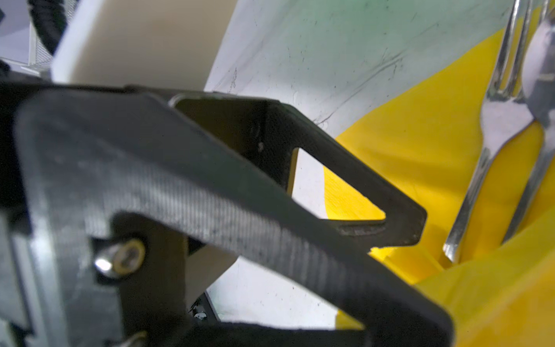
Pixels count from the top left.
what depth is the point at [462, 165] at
12.1 cm

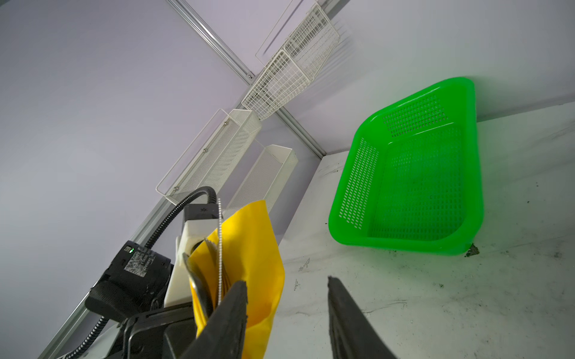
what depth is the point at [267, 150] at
75.1 cm

